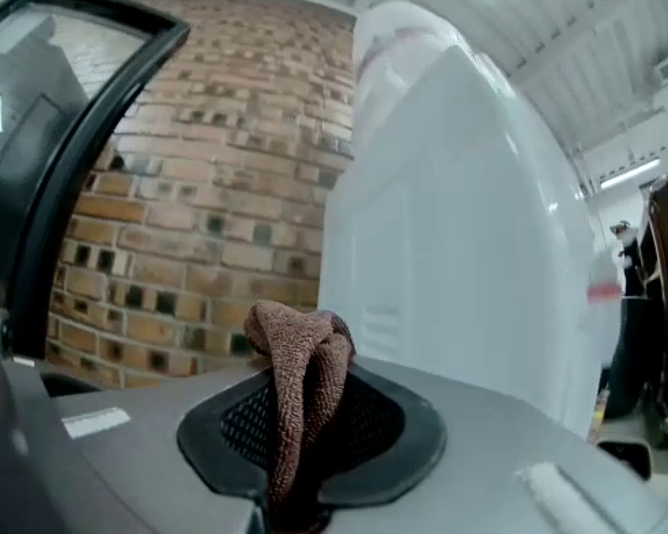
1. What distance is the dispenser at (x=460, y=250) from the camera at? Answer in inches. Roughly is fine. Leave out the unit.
4
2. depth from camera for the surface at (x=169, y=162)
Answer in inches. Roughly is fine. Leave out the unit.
14
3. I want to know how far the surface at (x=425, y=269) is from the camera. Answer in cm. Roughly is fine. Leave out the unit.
12
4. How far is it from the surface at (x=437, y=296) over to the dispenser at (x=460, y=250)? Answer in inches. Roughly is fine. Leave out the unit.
1
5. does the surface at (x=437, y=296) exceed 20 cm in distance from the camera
No.
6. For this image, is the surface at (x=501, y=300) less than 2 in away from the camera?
No.
